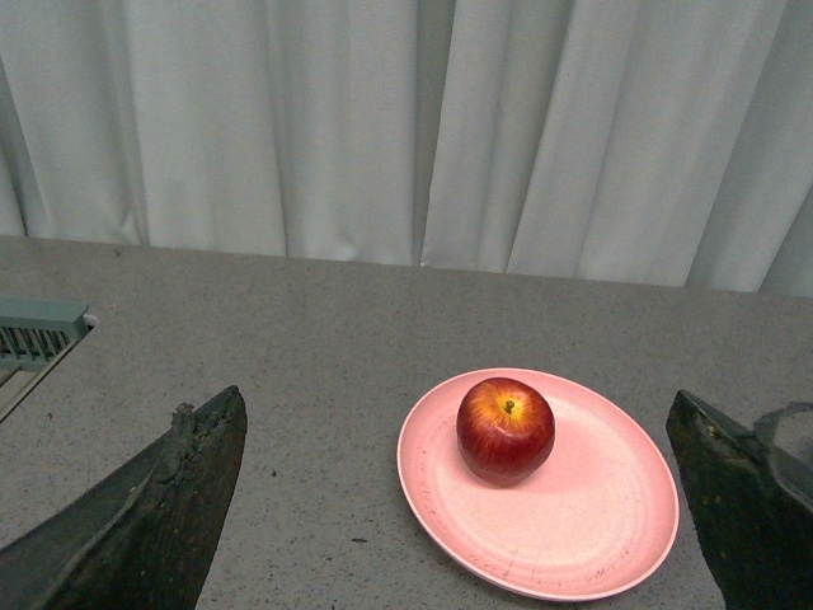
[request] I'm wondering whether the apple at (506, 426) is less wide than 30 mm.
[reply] No
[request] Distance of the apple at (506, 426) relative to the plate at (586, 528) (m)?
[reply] 0.103 m
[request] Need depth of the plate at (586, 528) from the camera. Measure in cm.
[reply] 39.4 cm
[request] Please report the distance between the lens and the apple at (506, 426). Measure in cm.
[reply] 38.9 cm
